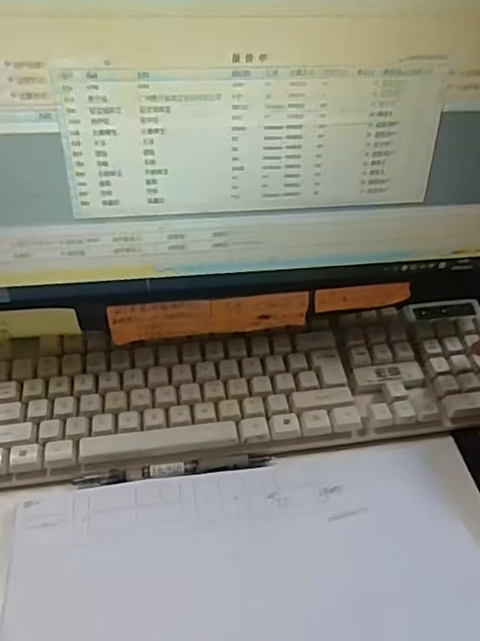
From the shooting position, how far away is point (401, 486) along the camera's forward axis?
0.40 m

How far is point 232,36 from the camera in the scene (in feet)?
1.14

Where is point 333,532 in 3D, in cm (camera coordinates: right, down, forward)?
(6.2, 14.1, 37.5)

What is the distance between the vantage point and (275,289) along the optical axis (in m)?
0.44

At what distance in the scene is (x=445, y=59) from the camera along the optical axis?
1.211ft

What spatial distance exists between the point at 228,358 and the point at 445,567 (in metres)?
0.22

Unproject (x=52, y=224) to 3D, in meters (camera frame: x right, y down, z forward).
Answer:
(-0.127, -0.065, 0.393)

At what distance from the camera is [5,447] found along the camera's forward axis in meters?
0.41

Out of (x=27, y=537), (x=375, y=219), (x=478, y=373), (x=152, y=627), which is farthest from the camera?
(x=478, y=373)

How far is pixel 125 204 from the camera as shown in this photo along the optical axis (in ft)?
1.29

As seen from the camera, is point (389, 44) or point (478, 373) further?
point (478, 373)

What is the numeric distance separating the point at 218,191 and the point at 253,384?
153 millimetres

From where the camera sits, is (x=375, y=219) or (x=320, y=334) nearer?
(x=375, y=219)

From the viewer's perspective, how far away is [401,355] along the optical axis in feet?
1.56

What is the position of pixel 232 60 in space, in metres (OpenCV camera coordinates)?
(-0.004, -0.157, 0.354)

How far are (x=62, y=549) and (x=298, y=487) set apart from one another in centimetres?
16.3

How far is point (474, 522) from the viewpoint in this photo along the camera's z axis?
1.258 feet

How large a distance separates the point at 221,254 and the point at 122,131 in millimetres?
107

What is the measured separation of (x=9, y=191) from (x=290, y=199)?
0.19 metres

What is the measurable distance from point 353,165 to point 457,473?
238 millimetres

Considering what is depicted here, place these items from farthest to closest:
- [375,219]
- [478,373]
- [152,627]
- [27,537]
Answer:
[478,373], [375,219], [27,537], [152,627]

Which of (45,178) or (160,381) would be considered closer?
(45,178)

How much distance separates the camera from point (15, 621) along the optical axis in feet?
1.08
